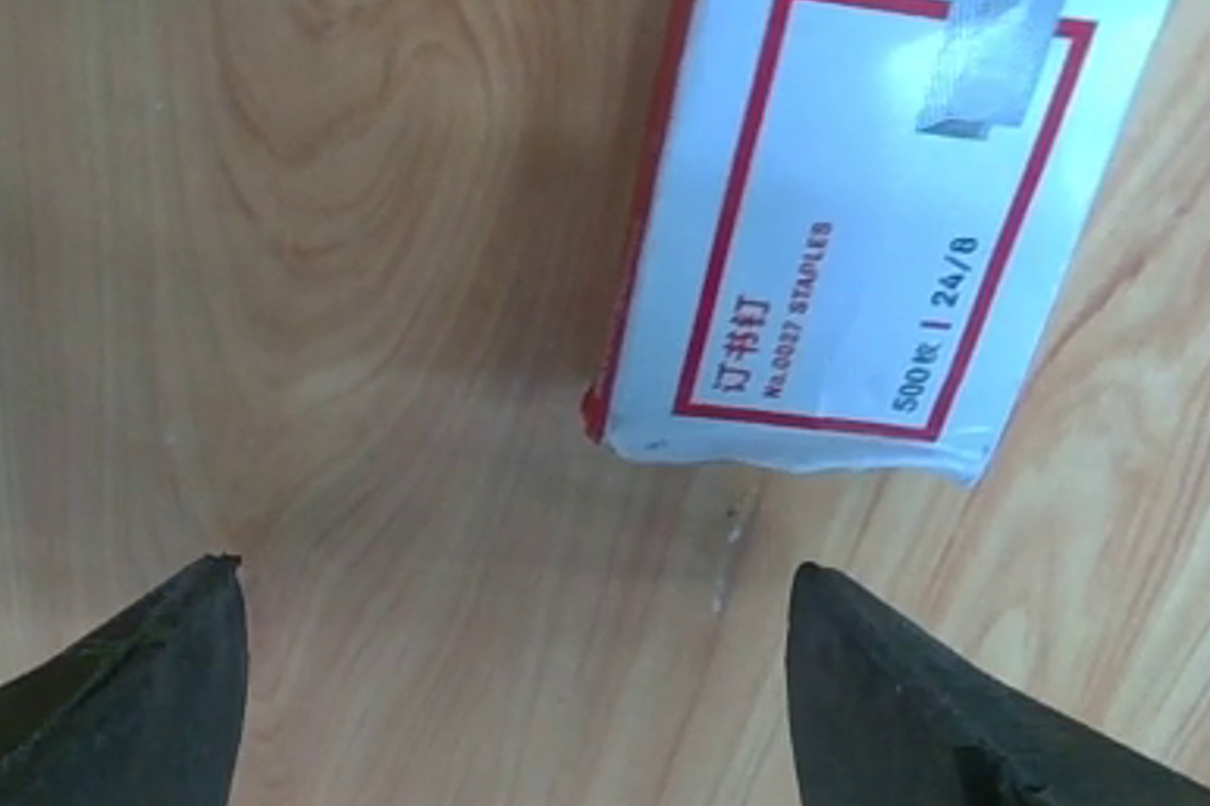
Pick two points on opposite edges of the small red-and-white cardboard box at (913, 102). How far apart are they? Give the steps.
True size: about 3.9 cm
Edges: (673, 54), (1113, 142)
Apparent size = sqrt((1113 - 673)^2 + (142 - 54)^2) = 449 px
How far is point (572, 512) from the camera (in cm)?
15.1
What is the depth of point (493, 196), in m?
0.130
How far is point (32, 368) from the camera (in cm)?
14.0
